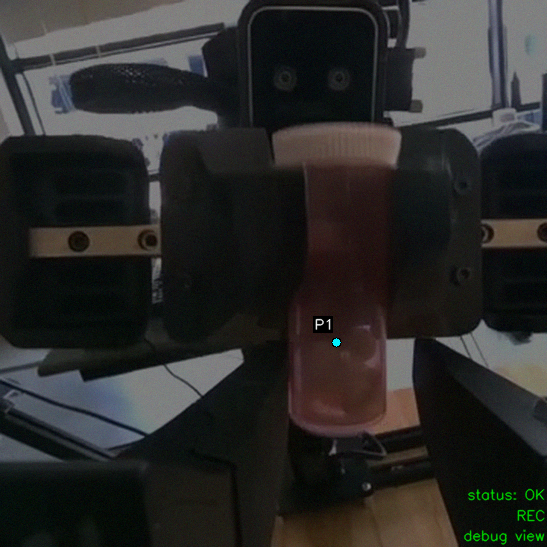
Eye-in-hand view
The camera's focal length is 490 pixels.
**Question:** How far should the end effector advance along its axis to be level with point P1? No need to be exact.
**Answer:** Roughly 8mm

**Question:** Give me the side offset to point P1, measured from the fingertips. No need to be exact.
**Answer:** Left 5mm

